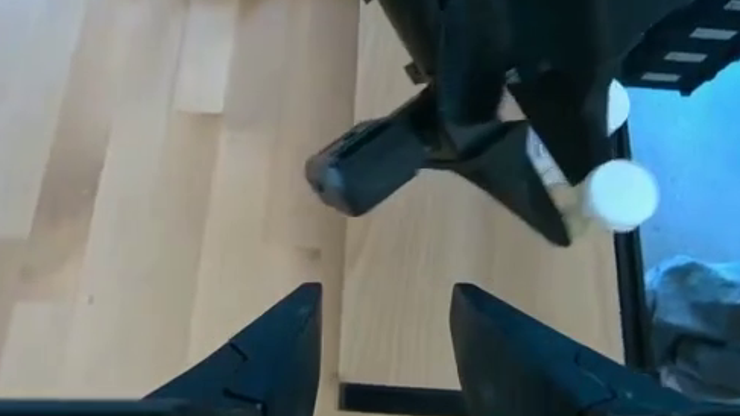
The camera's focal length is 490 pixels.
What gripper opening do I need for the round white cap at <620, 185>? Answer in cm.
2.8
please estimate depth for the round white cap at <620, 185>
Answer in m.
0.199
